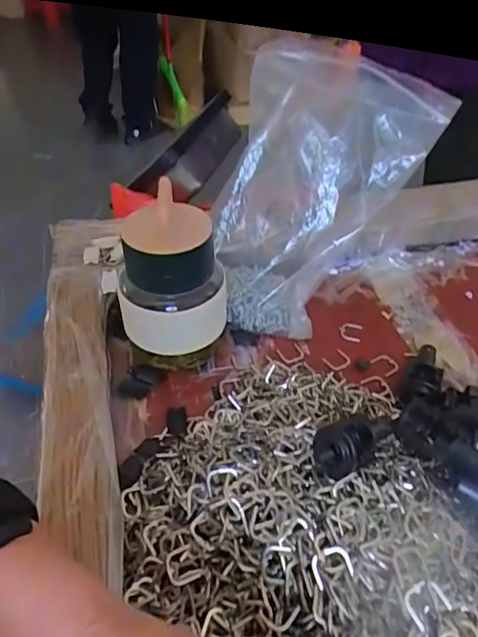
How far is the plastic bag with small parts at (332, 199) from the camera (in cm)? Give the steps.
Edge pixels: (365, 57), (251, 332)
Physical size ≈ 24.7 cm
Apparent size = √((365 - 251)² + (332 - 57)²) = 298 px
Focal length ≈ 510 px
Depth = focal length × physical size / apparent size = 510 × 24.7 / 298 = 42.3 cm
